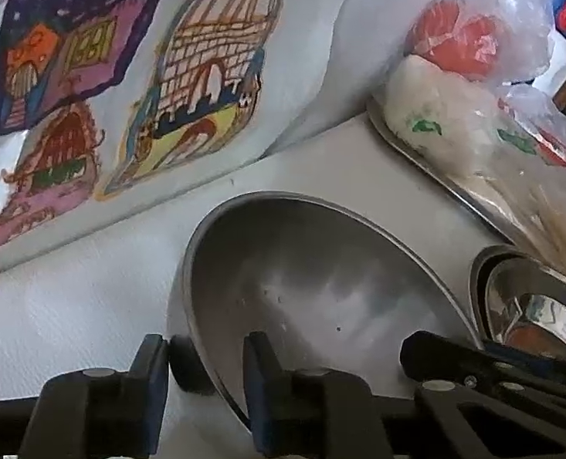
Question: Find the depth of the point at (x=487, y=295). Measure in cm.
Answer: 29.0 cm, roughly.

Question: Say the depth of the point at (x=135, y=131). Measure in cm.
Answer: It's 19.6 cm away.

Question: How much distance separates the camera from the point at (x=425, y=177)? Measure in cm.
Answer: I'd say 41.9 cm.

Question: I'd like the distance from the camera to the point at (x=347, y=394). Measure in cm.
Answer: It's 9.6 cm away.

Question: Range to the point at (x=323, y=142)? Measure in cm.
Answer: It's about 37.5 cm away.

